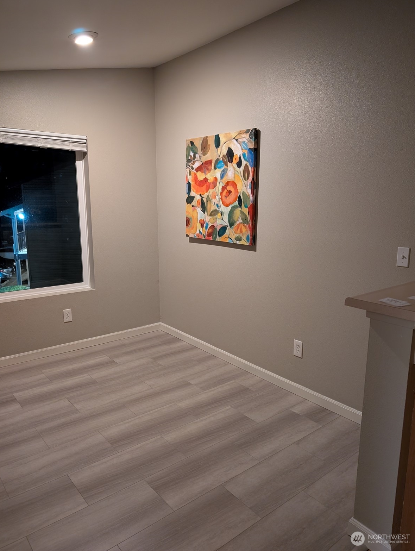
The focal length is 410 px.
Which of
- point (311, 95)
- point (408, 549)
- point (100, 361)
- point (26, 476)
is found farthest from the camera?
point (100, 361)

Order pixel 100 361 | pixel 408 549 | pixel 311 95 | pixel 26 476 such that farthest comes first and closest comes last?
pixel 100 361 > pixel 311 95 > pixel 26 476 > pixel 408 549

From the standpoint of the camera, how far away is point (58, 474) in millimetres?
2165

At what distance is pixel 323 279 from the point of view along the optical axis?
2713 mm

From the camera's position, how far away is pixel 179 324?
163 inches

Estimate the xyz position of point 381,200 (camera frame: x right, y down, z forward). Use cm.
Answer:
(99, -43, 233)

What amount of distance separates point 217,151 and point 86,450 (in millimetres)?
2360

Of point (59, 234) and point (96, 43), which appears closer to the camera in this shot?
point (96, 43)

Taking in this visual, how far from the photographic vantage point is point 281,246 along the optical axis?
2.96 m

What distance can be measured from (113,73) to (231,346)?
8.80 ft

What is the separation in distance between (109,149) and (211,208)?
1182mm

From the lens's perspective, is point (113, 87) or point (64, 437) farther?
point (113, 87)

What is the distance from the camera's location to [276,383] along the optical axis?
3.14 metres

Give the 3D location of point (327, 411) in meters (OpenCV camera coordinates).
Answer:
(0.81, 0.92, 2.77)

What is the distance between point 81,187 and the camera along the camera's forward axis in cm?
385

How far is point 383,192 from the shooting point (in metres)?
2.32

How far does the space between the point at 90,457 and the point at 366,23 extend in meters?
2.87

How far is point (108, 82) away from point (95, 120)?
0.36 metres

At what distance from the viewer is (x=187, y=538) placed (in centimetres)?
175

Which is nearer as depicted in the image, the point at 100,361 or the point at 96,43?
the point at 96,43

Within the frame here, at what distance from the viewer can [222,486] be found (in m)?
2.05

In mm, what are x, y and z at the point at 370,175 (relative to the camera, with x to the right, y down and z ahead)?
(945, -580, 2375)

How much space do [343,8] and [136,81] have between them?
6.93 feet
